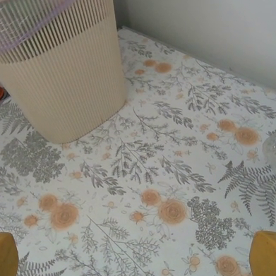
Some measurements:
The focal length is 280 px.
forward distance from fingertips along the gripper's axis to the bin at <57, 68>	0.364m
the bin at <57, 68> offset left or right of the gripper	Left 0.115m
